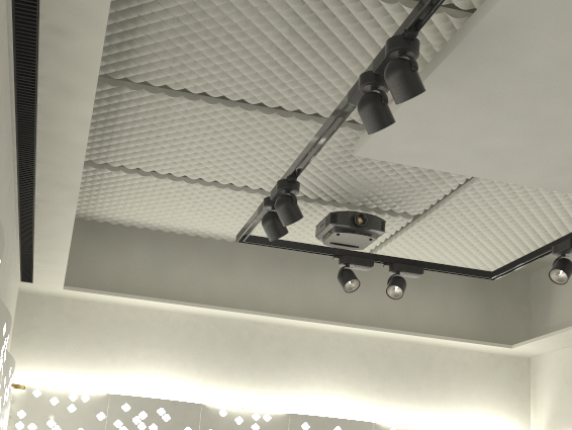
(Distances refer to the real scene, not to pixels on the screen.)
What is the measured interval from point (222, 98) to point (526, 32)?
198 centimetres

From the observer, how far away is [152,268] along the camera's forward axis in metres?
6.07

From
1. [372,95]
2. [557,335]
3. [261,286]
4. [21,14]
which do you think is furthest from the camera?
[261,286]

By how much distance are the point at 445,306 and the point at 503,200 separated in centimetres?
180

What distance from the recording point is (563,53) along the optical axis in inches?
110

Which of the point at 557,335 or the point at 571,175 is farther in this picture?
the point at 557,335

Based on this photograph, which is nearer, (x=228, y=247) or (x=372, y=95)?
(x=372, y=95)

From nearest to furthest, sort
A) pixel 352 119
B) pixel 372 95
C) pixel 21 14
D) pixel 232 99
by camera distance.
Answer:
pixel 21 14, pixel 372 95, pixel 232 99, pixel 352 119

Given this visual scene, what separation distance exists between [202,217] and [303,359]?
131 cm

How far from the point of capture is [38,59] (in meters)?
2.78

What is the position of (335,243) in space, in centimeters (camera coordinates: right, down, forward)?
(28, 16, 512)

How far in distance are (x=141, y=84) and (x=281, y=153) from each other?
34.1 inches

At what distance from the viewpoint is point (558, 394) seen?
20.4ft

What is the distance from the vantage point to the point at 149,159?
4721 mm

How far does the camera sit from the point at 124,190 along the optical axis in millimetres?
5238

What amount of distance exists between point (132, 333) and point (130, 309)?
0.54 ft

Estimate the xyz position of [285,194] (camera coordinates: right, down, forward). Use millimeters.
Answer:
(-3, -82, 3688)

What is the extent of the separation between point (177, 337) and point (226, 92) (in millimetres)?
2486

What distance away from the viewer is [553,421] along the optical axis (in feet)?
20.4

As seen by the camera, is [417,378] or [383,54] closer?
[383,54]

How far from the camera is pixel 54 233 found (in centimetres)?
449

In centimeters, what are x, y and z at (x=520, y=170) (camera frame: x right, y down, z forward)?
(95, -18, 368)

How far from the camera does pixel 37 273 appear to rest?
5.29 metres
